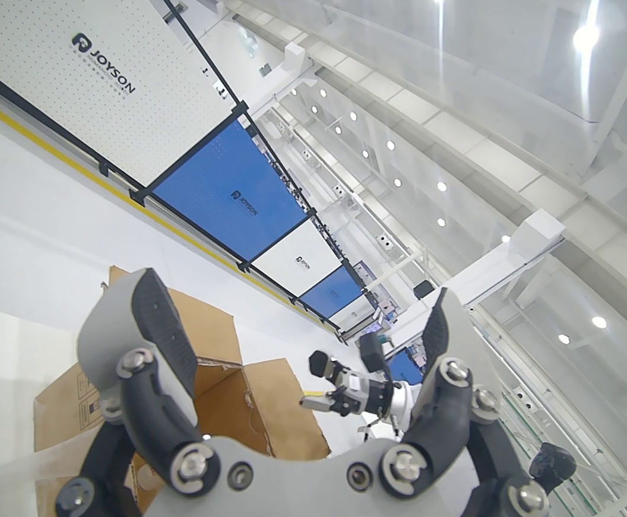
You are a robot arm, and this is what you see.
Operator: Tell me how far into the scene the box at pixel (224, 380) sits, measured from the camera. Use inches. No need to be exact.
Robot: 24 inches, roughly.
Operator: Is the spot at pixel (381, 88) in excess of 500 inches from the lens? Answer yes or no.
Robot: No.
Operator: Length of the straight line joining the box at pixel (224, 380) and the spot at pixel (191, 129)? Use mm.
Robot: ~2112 millimetres
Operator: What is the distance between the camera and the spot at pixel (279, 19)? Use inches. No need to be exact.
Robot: The spot at pixel (279, 19) sits about 420 inches away.
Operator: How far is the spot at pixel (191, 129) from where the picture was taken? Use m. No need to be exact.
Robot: Roughly 2.14 metres.
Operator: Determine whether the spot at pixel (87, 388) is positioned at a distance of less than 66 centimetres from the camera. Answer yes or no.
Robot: Yes.
